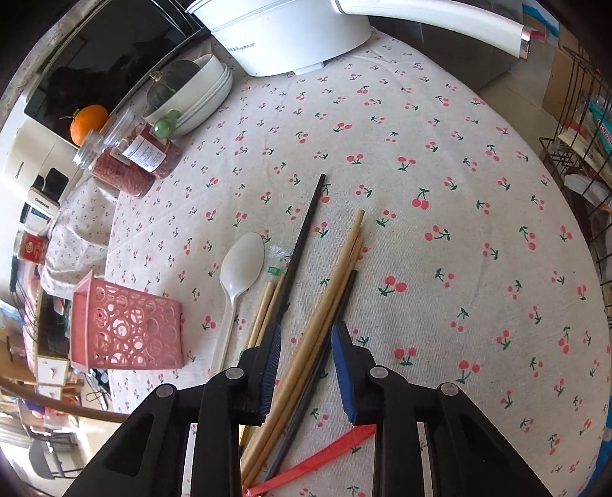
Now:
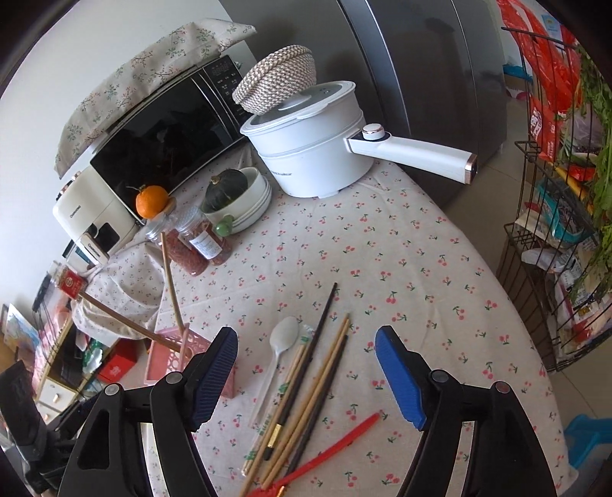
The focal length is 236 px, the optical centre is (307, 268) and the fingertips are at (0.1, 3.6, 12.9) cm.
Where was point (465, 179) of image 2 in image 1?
[521, 52]
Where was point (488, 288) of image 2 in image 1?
[559, 207]
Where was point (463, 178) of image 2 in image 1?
[517, 51]
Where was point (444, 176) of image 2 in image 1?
[489, 43]
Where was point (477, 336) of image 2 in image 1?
[555, 282]
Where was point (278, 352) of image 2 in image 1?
[234, 294]
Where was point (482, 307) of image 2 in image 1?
[556, 235]
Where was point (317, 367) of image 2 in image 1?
[297, 321]
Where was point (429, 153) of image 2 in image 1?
[465, 11]
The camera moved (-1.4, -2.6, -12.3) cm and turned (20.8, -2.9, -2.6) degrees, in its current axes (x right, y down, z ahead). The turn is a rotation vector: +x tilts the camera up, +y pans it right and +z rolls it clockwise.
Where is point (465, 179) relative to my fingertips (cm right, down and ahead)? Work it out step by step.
In image 1: (521, 52)
Lens distortion: too large to triangulate
Depth by eye ≈ 22.5 cm
Right of the camera ≈ 19.2 cm
Down from the camera ≈ -10.9 cm
From the fingertips = (right, down, depth) − fingertips = (19.2, -10.9, 22.5) − (0.1, 3.6, 12.9) = (19.1, -14.5, 9.6) cm
Is that point where the fingertips would close? no
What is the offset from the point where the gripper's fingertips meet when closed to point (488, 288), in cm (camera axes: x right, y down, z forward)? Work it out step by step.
In image 1: (559, 207)
Lens distortion: too large to triangulate
Depth by eye ≈ 21.7 cm
Right of the camera ≈ 21.3 cm
Down from the camera ≈ 2.4 cm
From the fingertips = (right, down, depth) − fingertips = (21.3, 2.4, 21.7) − (0.1, 3.6, 12.9) = (21.2, -1.2, 8.8) cm
Is that point where the fingertips would close? no
